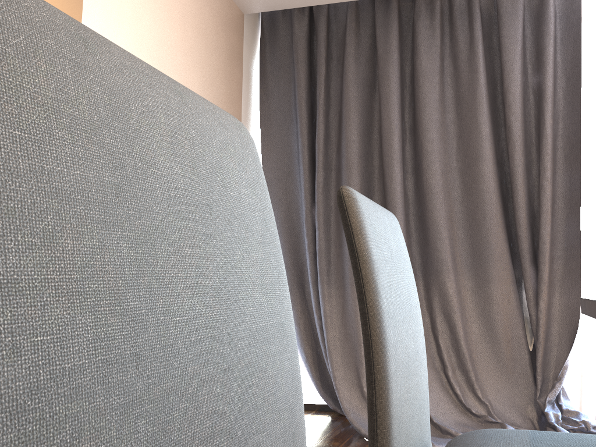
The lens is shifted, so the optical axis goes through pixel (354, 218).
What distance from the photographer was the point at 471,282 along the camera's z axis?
3.03 meters

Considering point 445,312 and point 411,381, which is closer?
point 411,381

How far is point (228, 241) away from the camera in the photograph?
15.8 inches

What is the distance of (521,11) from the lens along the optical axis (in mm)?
3083

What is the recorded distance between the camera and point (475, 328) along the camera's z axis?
299 cm

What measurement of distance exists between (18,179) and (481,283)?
2932 mm

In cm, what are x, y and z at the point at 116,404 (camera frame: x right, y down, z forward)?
(-12, 9, 26)

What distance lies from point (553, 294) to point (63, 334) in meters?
3.03

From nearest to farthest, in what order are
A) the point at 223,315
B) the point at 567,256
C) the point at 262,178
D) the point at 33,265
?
the point at 33,265, the point at 223,315, the point at 262,178, the point at 567,256

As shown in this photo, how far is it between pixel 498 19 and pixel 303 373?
257 cm

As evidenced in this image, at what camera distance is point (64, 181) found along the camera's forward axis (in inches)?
10.3

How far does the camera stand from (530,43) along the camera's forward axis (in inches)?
124

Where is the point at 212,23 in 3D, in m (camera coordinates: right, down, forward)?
(-0.78, -1.07, 2.81)

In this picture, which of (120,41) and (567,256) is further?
(567,256)

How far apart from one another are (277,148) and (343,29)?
0.90 m

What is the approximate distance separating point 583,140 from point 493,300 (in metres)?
1.13

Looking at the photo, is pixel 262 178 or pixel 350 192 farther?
pixel 350 192

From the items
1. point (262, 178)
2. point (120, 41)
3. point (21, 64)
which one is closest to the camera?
point (21, 64)

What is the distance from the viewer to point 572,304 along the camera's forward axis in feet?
9.48

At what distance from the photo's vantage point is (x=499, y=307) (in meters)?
2.95

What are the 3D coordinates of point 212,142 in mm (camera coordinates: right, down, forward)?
(-117, -63, 425)

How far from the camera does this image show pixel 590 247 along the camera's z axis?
120 inches

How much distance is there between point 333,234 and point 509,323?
45.9 inches
